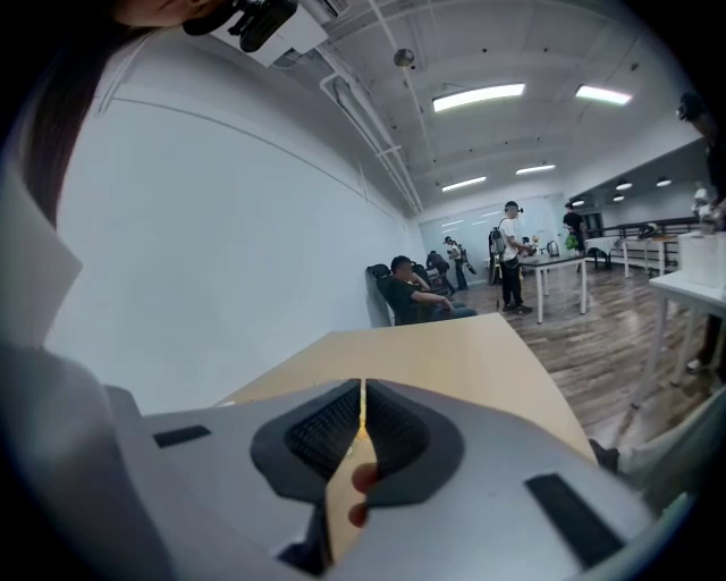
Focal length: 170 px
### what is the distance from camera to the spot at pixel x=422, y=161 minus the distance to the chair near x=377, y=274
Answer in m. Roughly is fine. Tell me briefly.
1.8 m more distance.

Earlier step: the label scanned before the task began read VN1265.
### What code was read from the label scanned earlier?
VN1265

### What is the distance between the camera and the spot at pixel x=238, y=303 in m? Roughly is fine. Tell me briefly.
About 0.7 m.

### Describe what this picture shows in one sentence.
A wide fisheye view from a gripper over a light wooden table shows a large room with white walls, a wood-look floor, white tables, and several people sitting or standing in the background.

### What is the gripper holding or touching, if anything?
Nothing that can be clearly seen

